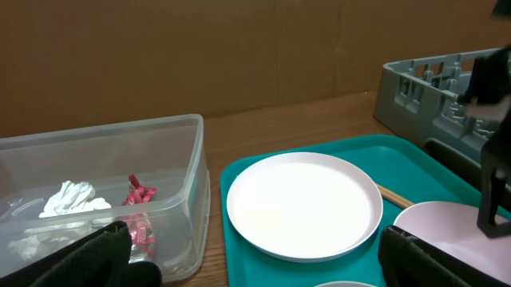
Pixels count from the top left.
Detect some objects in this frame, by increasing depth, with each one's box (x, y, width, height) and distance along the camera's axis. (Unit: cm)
red foil wrapper: [123, 175, 33, 85], 21.7 cm
white plate: [394, 202, 117, 83], 24.2 cm
crumpled white tissue: [9, 181, 104, 80], 29.9 cm
wooden stick: [377, 184, 37, 25], 31.8 cm
white plate: [227, 152, 155, 110], 33.2 cm
clear plastic bin: [0, 115, 210, 166], 38.5 cm
teal tray: [220, 135, 261, 152], 38.9 cm
gray dish rack: [374, 49, 124, 114], 41.5 cm

